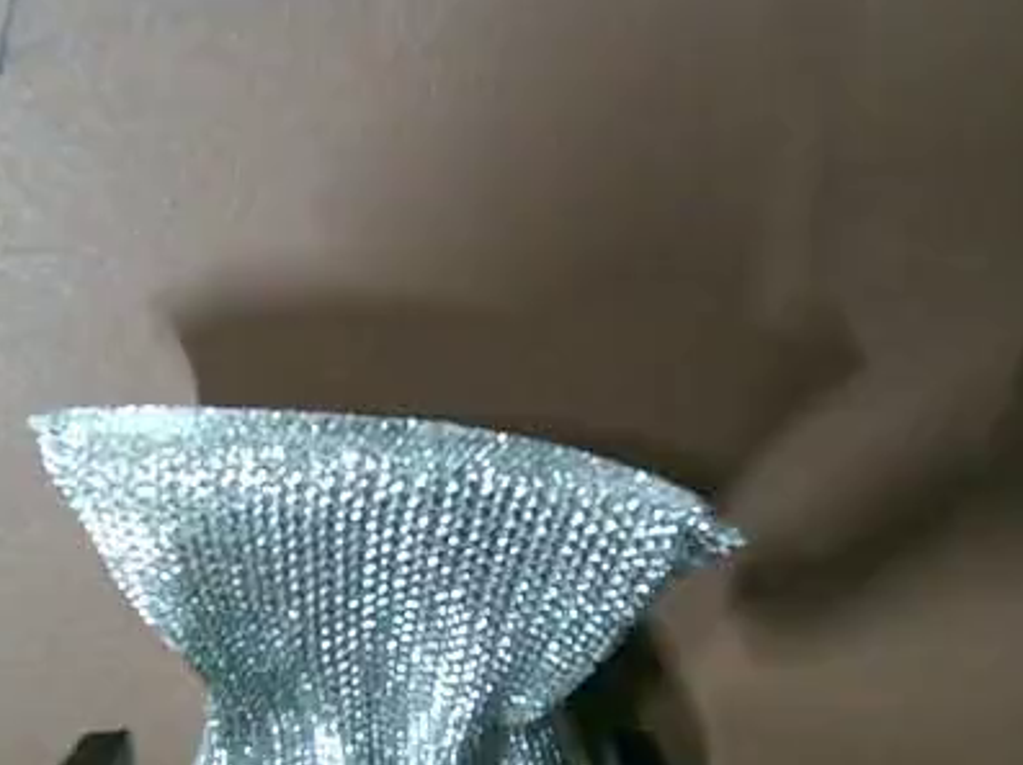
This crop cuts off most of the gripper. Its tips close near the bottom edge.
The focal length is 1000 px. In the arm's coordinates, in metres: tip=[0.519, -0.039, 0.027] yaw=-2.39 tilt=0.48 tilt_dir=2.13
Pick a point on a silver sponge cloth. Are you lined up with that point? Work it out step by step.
Silver sponge cloth: pixel (387, 647)
Going straight down, the gripper lands at: (379, 740)
Offset right in the image ≈ 0.002 m
Offset up in the image ≈ 0.021 m
Image right, in the arm's axes = (cos(yaw), sin(yaw)) = (cos(-2.39), sin(-2.39)) = (-0.731, -0.683)
Image up, in the arm's axes = (-sin(yaw), cos(yaw)) = (0.683, -0.731)
Move = offset right × image right + offset up × image up = 0.002 × (-0.731, -0.683) + 0.021 × (0.683, -0.731) = (0.013, -0.017) m
New position = tip + move = (0.519, -0.039) + (0.013, -0.017) = (0.532, -0.056) m
Length of the move = √(0.013² + (-0.017)²) = 0.021 m
Lined up (within 0.02 m)? 0.021 ≥ 0.02, so no
